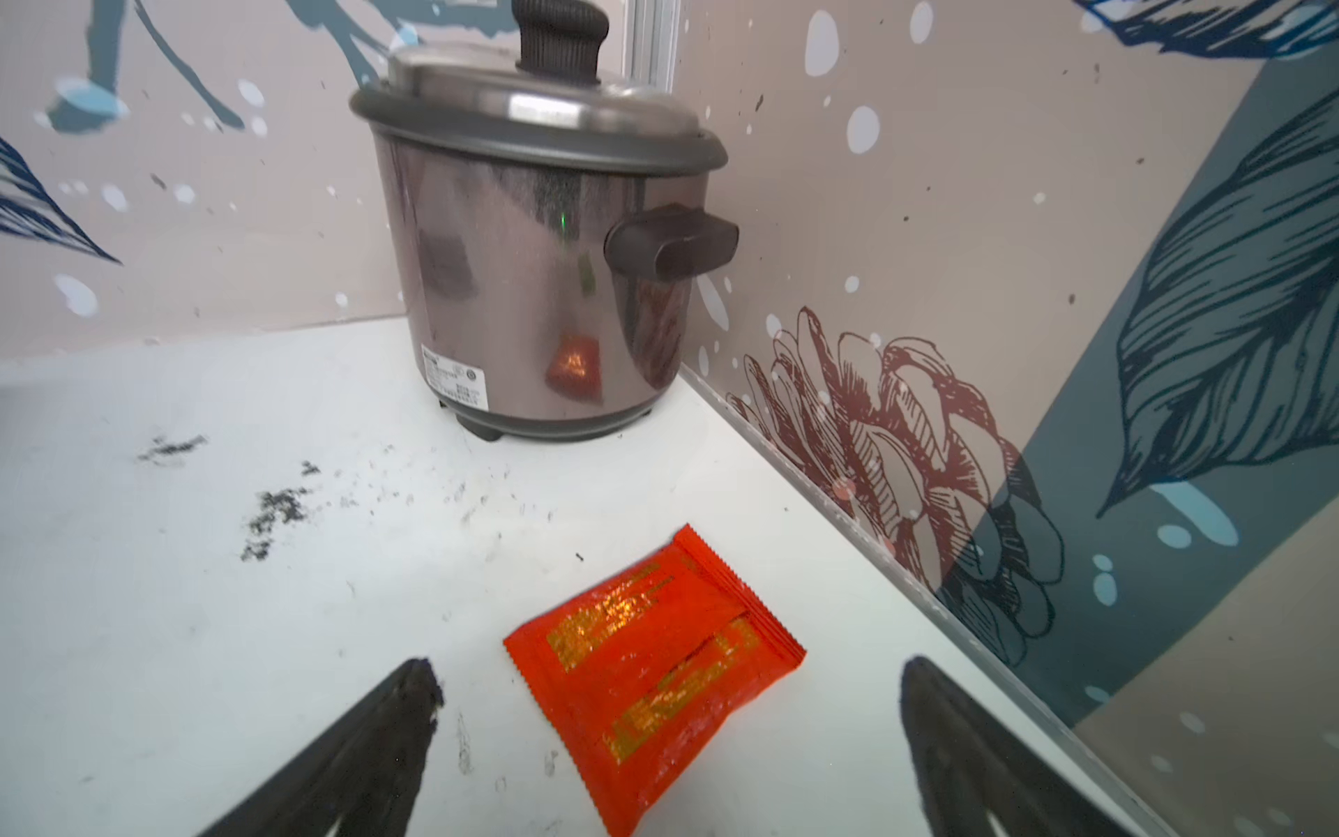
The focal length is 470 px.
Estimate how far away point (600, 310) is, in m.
0.253
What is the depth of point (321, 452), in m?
0.290
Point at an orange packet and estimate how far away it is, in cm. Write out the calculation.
Location: (667, 646)
Opposite edges: (563, 741), (741, 582)
Size in the image = √((741 - 563)² + (741 - 582)²) = 239 px
Physical size ≈ 10.1 cm
Depth = focal length × physical size / size in the image = 470 × 10.1 / 239 = 19.9 cm
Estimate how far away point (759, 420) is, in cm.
44.0
